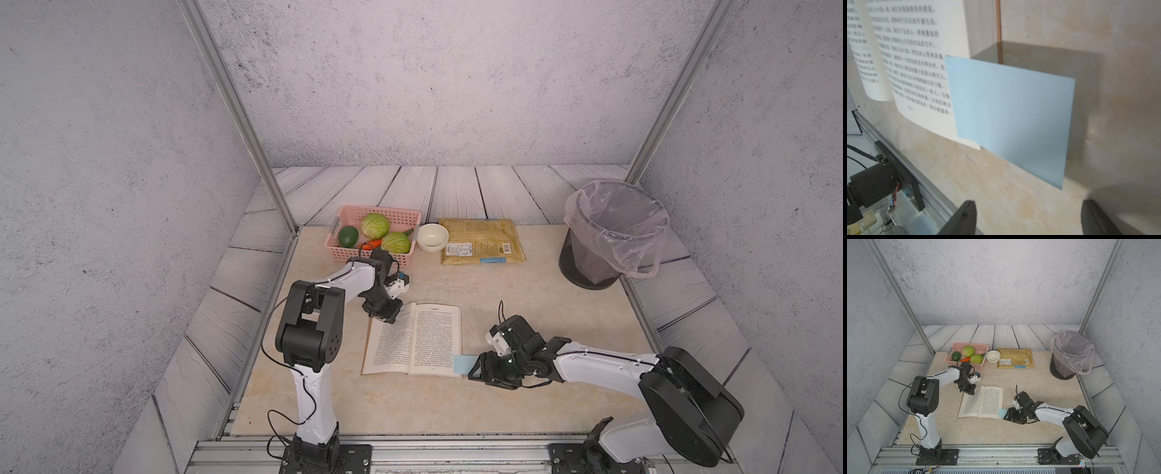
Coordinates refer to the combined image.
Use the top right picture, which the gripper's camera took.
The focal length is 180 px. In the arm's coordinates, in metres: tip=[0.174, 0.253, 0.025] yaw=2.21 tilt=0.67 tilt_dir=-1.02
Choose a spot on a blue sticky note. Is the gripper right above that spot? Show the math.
Blue sticky note: at (1010, 119)
Where the gripper would land: (1050, 186)
Offset right in the picture ≈ -0.015 m
Offset up in the picture ≈ 0.042 m
Picture right, in the arm's axes = (cos(yaw), sin(yaw)) = (cos(2.21), sin(2.21)) = (-0.597, 0.803)
Picture up, in the arm's axes = (-sin(yaw), cos(yaw)) = (-0.803, -0.597)
Move = offset right × picture right + offset up × picture up = -0.015 × (-0.597, 0.803) + 0.042 × (-0.803, -0.597) = (-0.025, -0.037) m
New position = tip + move = (0.174, 0.253) + (-0.025, -0.037) = (0.149, 0.216) m
Distance to move = √((-0.025)² + (-0.037)²) = 0.045 m
Lined up (within 0.02 m)? 0.045 ≥ 0.02, so no
